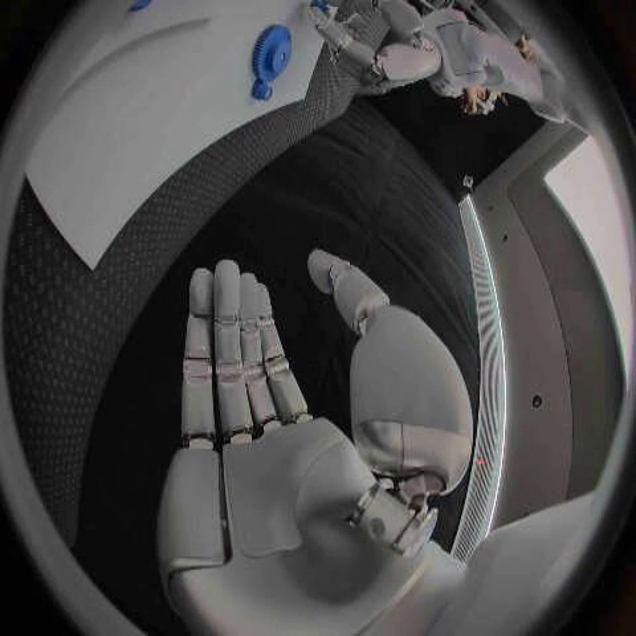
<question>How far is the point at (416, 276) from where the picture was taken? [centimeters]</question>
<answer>Estimated at 106.6 cm.</answer>
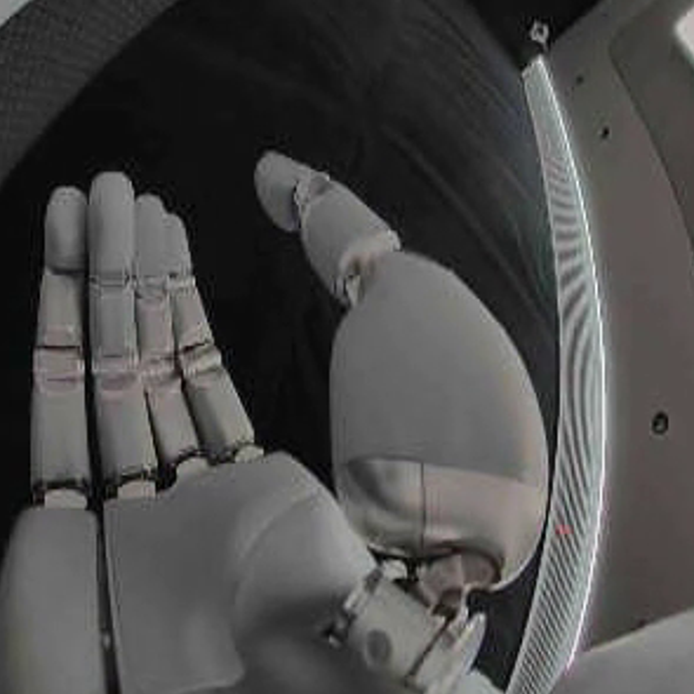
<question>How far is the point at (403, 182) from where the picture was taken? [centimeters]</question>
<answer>Estimated at 99.4 cm.</answer>
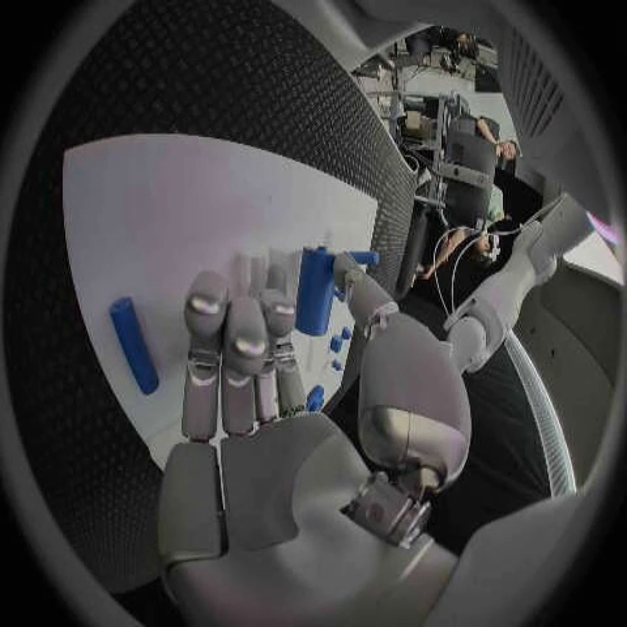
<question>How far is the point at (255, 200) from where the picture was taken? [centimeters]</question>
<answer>Estimated at 12.0 cm.</answer>
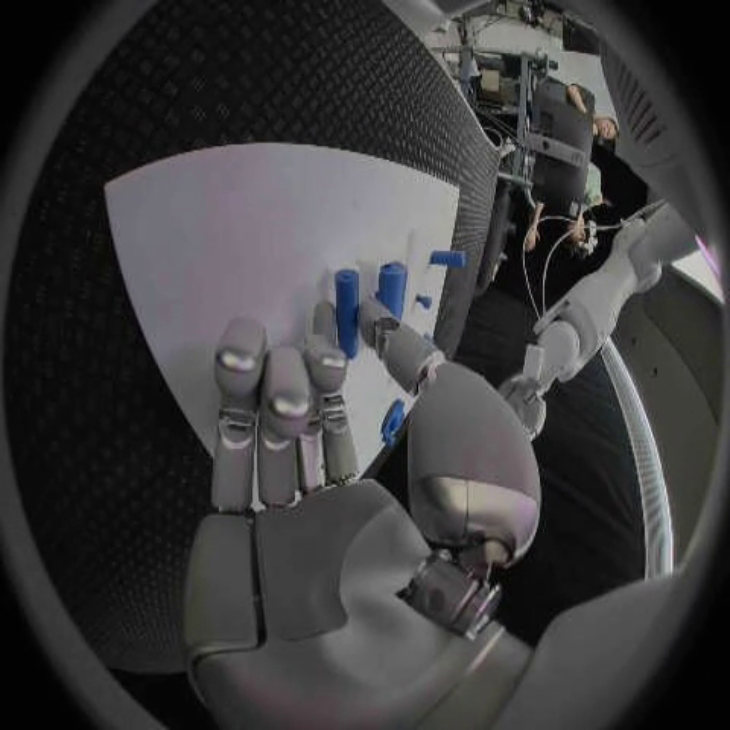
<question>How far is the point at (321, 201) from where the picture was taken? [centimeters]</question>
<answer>Estimated at 11.0 cm.</answer>
